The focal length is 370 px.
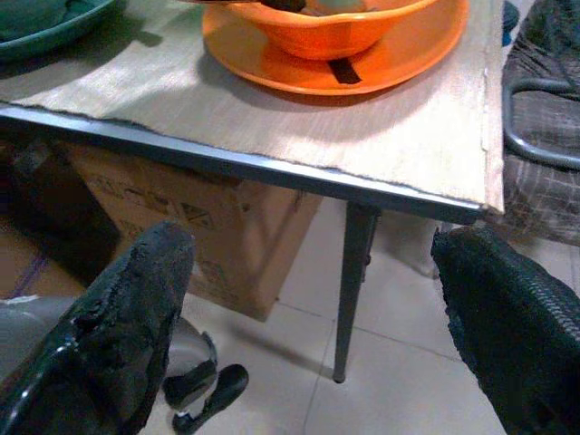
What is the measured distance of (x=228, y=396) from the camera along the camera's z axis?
72.8 centimetres

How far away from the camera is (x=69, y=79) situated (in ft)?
0.97

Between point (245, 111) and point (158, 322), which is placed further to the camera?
point (245, 111)

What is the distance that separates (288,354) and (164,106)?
68.2cm

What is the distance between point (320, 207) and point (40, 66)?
2.486ft

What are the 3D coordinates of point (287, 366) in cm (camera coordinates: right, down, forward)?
(-0.3, 33.6, 80.5)

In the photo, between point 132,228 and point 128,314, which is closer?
point 128,314

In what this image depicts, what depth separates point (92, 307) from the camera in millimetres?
63

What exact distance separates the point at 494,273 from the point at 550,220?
2.128 feet

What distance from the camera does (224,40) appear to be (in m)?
0.29

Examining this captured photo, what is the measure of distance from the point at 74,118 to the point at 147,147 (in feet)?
0.21

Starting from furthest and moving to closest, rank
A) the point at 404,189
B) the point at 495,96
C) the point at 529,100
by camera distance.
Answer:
the point at 529,100
the point at 495,96
the point at 404,189

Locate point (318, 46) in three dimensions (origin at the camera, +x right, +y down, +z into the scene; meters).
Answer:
(0.020, -0.112, 0.243)

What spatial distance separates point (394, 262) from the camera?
90.2 centimetres

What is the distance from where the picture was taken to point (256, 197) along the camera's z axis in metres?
0.56

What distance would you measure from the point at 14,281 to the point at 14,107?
548 millimetres

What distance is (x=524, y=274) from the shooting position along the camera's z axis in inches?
2.72

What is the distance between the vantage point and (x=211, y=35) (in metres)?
0.29

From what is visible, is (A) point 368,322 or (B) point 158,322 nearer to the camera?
(B) point 158,322

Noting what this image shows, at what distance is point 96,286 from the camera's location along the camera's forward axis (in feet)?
0.23

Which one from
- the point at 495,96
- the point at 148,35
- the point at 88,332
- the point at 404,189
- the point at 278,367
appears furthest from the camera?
the point at 278,367

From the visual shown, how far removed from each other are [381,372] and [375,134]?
0.69 m

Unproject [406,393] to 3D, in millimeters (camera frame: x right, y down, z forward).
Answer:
(245, 375, 759)
